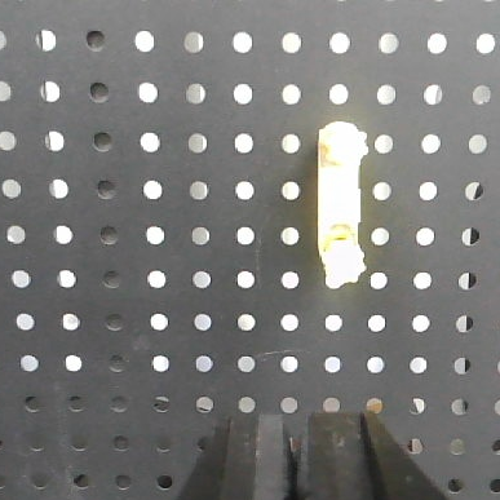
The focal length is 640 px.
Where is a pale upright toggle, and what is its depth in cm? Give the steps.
Location: (340, 208)
Endpoints: (340, 286), (343, 122)
Apparent span = sqrt((343 - 340)^2 + (286 - 122)^2) = 164 px
Real span ≈ 5.4 cm
Depth = focal length * real span / apparent span = 640 * 5.4 / 164 = 21.1 cm
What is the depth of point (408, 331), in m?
0.234
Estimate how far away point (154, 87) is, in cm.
21.7
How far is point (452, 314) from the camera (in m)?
0.233
